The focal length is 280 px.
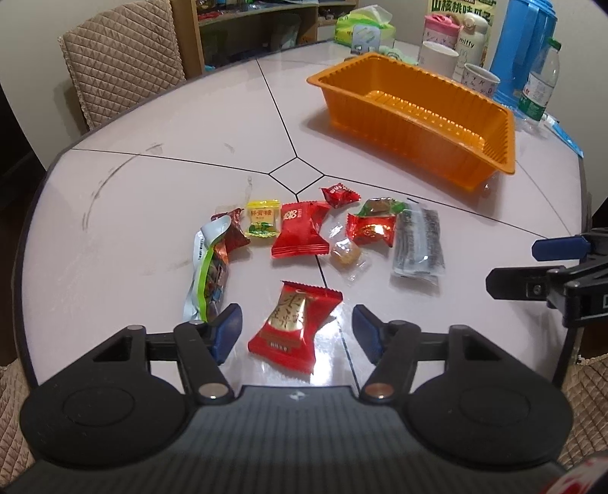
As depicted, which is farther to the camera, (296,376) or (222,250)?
(222,250)

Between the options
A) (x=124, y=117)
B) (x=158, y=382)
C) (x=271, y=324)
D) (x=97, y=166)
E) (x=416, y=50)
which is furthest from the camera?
(x=416, y=50)

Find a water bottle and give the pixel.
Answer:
[539, 86]

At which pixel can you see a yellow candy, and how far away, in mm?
(262,219), 260 mm

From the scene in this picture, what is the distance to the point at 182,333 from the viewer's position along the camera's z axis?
0.288ft

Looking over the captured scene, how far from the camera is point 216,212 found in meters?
0.281

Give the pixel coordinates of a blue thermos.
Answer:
(524, 49)

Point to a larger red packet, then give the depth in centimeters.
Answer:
(302, 230), 23.6 centimeters

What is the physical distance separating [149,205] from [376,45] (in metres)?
0.535

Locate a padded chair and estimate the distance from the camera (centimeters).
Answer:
(121, 57), 71.8 centimeters

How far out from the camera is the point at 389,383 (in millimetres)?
62

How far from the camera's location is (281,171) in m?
0.318

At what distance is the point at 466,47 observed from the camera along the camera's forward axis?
0.450m

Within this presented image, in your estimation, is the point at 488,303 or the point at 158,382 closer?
the point at 158,382

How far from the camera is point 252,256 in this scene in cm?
25.3

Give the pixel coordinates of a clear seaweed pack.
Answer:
(417, 243)

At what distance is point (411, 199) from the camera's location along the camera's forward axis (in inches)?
10.54

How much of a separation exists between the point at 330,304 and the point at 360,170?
18.1 centimetres

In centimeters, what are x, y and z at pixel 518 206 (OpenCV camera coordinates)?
(30.1, -4.5, 29.7)

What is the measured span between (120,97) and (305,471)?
3.836 ft

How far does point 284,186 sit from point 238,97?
0.784 ft

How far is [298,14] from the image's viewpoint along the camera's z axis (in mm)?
1015

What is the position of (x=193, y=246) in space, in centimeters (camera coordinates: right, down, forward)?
(-9.8, 0.7, 25.8)
